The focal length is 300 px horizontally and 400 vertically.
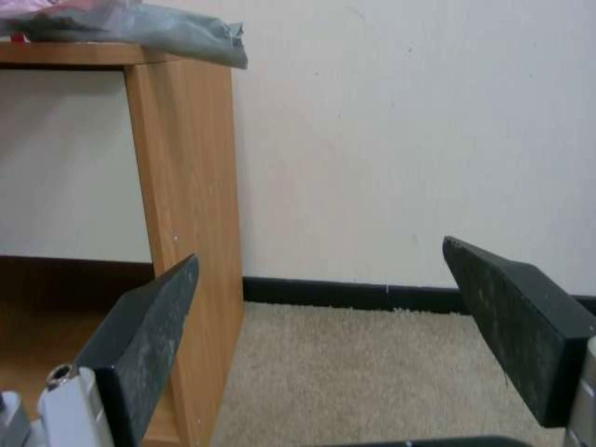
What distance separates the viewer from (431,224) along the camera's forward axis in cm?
72.5

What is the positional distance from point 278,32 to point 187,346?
1.512ft

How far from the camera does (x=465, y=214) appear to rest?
0.715 m

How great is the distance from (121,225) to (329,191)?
456 millimetres

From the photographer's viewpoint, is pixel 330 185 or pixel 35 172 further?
pixel 330 185

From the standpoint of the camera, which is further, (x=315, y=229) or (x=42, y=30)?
(x=315, y=229)

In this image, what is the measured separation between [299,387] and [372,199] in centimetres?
34.9

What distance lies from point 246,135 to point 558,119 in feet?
2.185

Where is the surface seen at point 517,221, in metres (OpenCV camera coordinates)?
(0.522, -0.004, 0.719)

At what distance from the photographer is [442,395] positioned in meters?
0.592

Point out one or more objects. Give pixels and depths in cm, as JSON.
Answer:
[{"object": "garbage bag", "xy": [143, 28], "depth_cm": 27.7}, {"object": "table", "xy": [186, 174], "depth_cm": 38.6}]

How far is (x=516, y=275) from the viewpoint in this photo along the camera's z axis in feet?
0.304

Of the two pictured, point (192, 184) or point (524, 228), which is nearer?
point (192, 184)

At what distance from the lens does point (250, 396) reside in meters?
0.565

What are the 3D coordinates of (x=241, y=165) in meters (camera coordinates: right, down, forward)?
(-0.127, -0.099, 0.678)

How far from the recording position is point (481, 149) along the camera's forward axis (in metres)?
0.664

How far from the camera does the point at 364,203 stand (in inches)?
27.93

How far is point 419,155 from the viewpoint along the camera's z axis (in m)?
0.671
